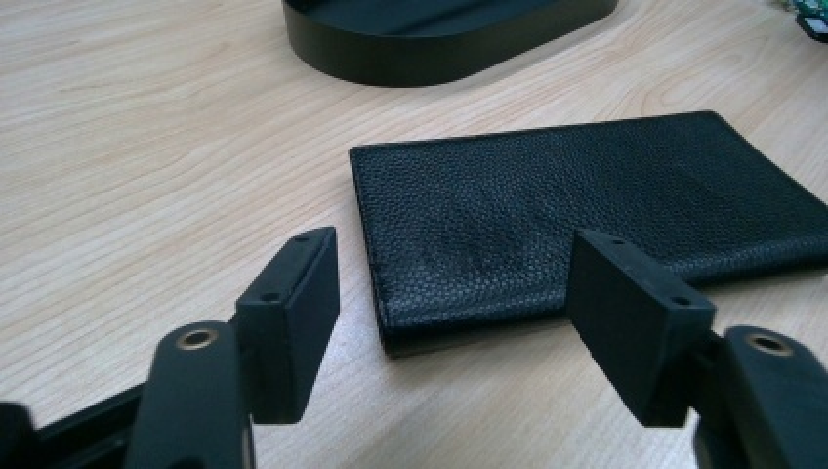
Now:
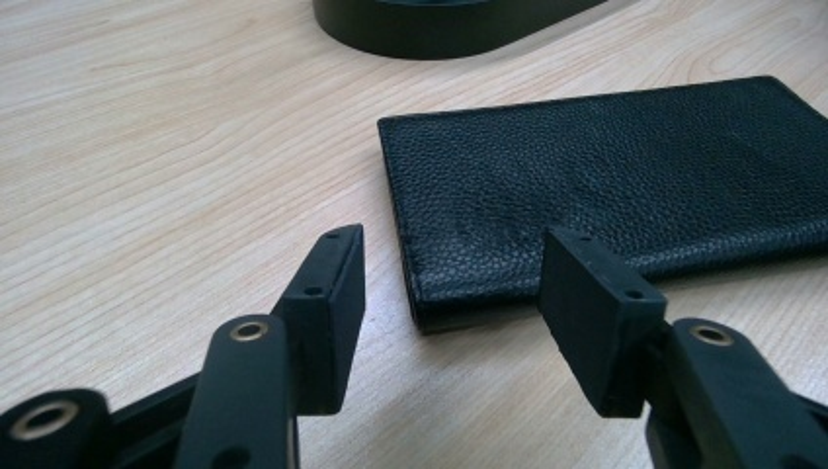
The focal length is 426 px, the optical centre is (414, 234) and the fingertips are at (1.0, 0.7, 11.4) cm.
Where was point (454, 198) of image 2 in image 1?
[421, 226]
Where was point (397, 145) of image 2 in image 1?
[367, 174]
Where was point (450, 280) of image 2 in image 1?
[416, 307]
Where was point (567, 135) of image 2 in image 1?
[528, 165]
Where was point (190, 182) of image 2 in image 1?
[163, 208]
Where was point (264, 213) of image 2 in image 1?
[237, 240]
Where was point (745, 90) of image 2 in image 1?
[689, 124]
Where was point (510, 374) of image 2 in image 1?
[474, 395]
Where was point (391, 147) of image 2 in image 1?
[362, 176]
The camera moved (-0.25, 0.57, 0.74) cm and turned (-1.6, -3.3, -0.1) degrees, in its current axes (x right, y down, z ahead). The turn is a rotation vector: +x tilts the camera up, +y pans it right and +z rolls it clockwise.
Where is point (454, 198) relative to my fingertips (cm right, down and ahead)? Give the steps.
Same point in image 1: (421, 226)
Lens distortion: small
With the camera's turn undone = (421, 226) rotated by (1.6, 3.3, 0.1) degrees = (446, 214)
Shift in y = 214 - 198 = 16 px
Pixels from centre = 214 - 234 = -20 px
Depth = (focal length * move down - pixels from centre * move ahead) / shift = (426 * 0.57 - (-20) * 0.74) / 16 = (242.82 - (-14.8)) / 16 = 257.62 / 16 = 16.1 cm
Right of the camera = (x - centre x) * depth / focal length = (454 - 414) * 16.1 / 426 = 1.5 cm
Down from the camera = (y - centre y) * depth / focal length = (198 - 234) * 16.1 / 426 = -1.4 cm
Offset = (right, down, depth) - fingertips = (1.5, -1.4, 16.1) - (1.0, 0.7, 11.4) = (0.5, -2.1, 4.7) cm
Between the fingers? no
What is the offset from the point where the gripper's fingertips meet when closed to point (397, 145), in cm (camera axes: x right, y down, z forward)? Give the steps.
Same point in image 1: (367, 174)
Lens distortion: small
With the camera's turn undone = (367, 174) rotated by (1.6, 3.3, 0.1) degrees = (392, 162)
Shift in y = 162 - 145 = 17 px
Pixels from centre = 162 - 234 = -72 px
Depth = (focal length * move down - pixels from centre * move ahead) / shift = (426 * 0.57 - (-72) * 0.74) / 17 = (242.82 - (-53.28)) / 17 = 296.1 / 17 = 17.4 cm
Right of the camera = (x - centre x) * depth / focal length = (397 - 414) * 17.4 / 426 = -0.7 cm
Down from the camera = (y - centre y) * depth / focal length = (145 - 234) * 17.4 / 426 = -3.6 cm
Offset = (right, down, depth) - fingertips = (-0.7, -3.6, 17.4) - (1.0, 0.7, 11.4) = (-1.7, -4.3, 6.0) cm
Between the fingers? no
